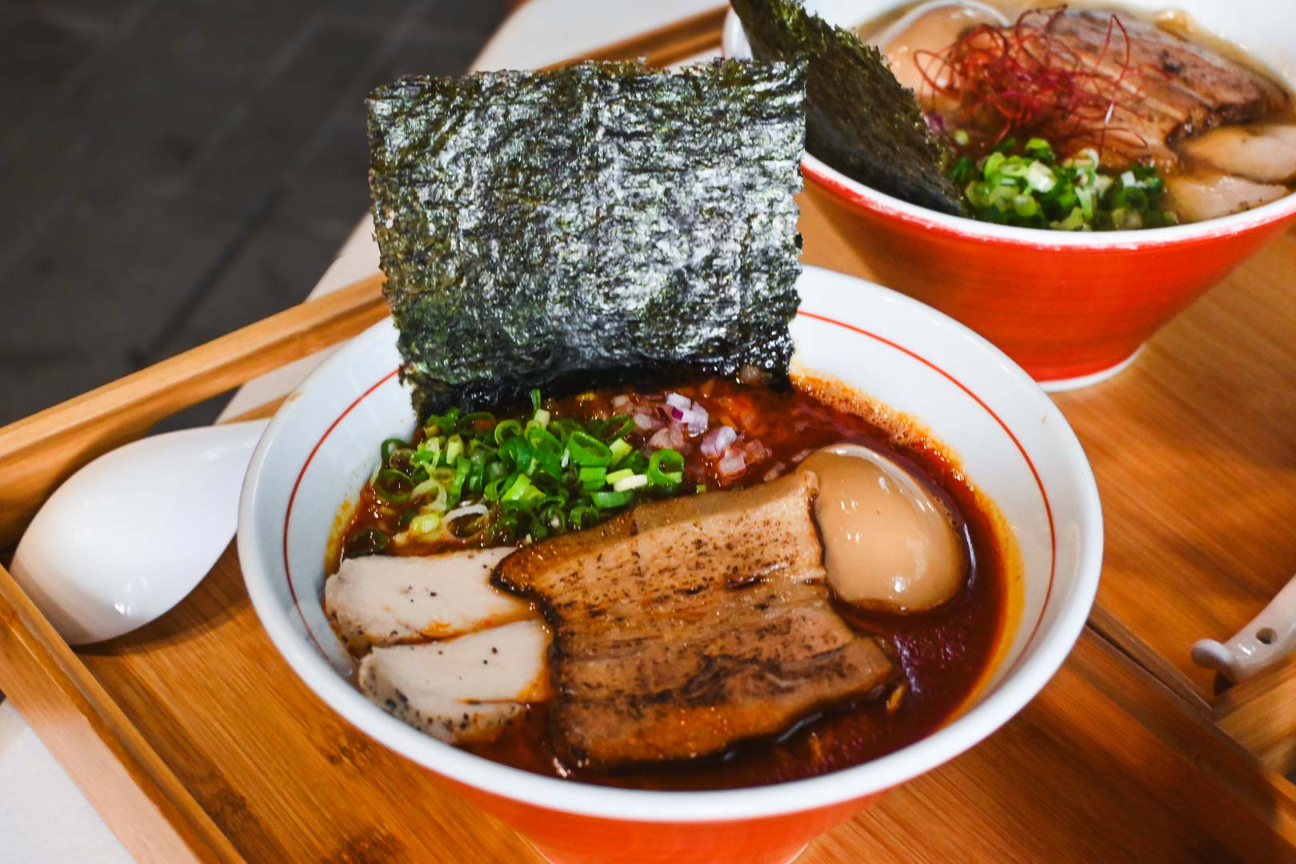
The estimated width of the charred pork slice at (x=694, y=627) is 3.0 inches.
A string stretched from the white chicken chashu slice at (x=418, y=598) to the marinated egg at (x=884, y=533) would measure 4.6 inches.
The camera sees the white chicken chashu slice at (x=418, y=598) at a depth of 15.3 inches.
